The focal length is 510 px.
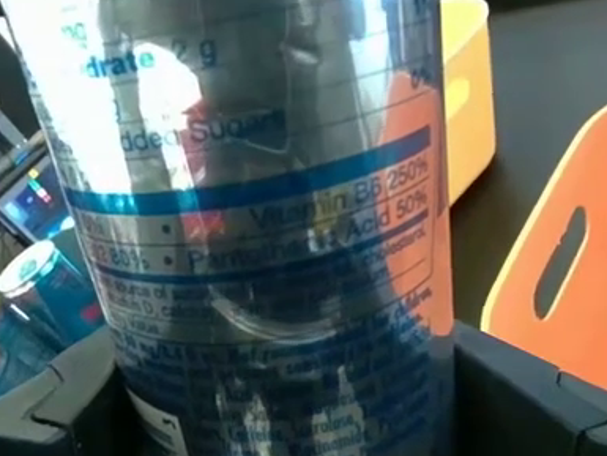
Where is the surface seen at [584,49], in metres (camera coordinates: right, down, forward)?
(0.253, -0.162, 0.503)

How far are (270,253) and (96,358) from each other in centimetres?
3.5

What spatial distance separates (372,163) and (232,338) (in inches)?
1.04

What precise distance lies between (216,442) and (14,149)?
3.16m

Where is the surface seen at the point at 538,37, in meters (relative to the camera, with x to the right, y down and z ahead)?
(0.235, -0.193, 0.553)

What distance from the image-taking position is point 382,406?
6.8 cm

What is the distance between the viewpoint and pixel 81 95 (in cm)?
5.6

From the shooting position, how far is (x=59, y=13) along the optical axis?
0.05 metres

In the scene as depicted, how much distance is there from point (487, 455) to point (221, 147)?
2.34 inches

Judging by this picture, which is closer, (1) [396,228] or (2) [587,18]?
(1) [396,228]

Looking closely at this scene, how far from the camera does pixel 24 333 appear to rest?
1.167 feet

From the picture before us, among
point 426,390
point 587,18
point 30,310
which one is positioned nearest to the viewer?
point 426,390

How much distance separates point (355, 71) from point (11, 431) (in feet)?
0.18

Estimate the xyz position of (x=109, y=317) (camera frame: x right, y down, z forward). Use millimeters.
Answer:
(-28, 13, 70)

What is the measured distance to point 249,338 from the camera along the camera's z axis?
61 millimetres

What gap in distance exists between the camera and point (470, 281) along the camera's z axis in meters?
0.36

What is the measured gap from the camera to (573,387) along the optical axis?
0.07 m

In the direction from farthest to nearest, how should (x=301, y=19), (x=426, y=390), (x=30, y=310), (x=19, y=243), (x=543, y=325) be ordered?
(x=19, y=243) > (x=30, y=310) > (x=543, y=325) > (x=426, y=390) > (x=301, y=19)

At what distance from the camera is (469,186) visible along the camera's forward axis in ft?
1.43

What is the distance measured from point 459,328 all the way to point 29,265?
1.177 feet

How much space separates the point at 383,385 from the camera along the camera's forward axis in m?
0.07

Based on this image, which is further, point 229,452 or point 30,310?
point 30,310

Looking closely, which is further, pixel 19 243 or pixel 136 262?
pixel 19 243
